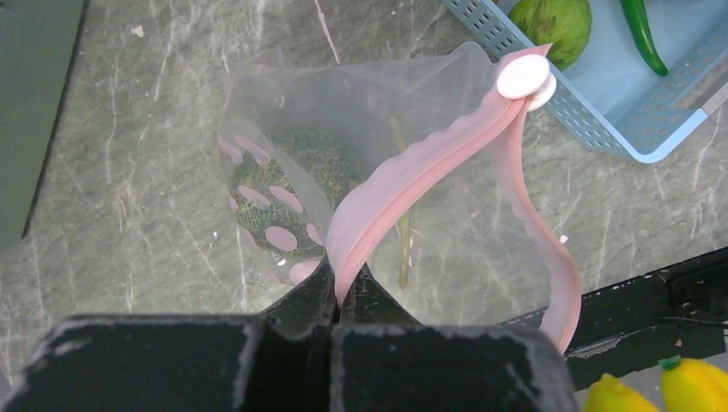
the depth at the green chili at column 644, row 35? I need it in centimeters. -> 36.5
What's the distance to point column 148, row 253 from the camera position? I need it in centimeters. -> 41.6
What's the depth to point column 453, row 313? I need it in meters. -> 0.431
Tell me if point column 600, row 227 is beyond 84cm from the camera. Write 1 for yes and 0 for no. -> 0
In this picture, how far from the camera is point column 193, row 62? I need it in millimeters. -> 379
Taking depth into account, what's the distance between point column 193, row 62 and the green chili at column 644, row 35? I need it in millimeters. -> 455
